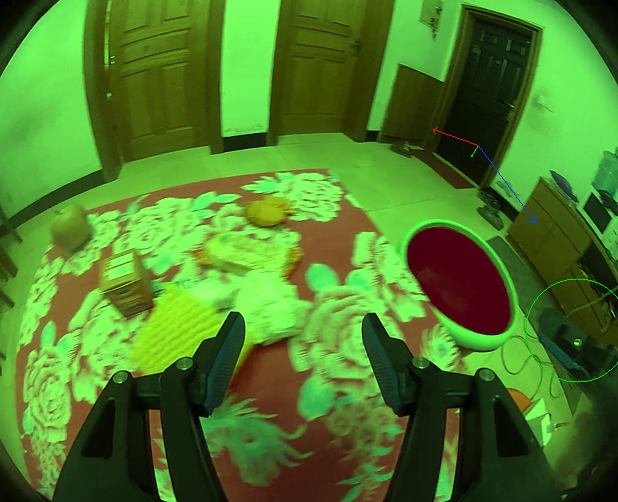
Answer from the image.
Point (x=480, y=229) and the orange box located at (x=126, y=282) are 1896 millimeters apart.
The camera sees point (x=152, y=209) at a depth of 304 millimeters.
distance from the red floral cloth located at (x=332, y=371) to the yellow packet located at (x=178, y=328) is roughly 133 millimeters
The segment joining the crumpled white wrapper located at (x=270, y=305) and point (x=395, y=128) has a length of 2544 millimeters.
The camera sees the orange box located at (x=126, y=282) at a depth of 165 millimeters.
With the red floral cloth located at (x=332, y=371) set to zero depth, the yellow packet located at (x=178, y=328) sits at -34 millimeters.
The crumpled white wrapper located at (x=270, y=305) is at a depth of 178 millimeters.
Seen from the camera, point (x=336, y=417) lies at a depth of 160 millimeters.
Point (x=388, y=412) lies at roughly 164 millimeters from the camera.
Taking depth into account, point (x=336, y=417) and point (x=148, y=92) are 2060 millimeters apart.
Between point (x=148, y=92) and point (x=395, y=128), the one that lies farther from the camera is point (x=395, y=128).
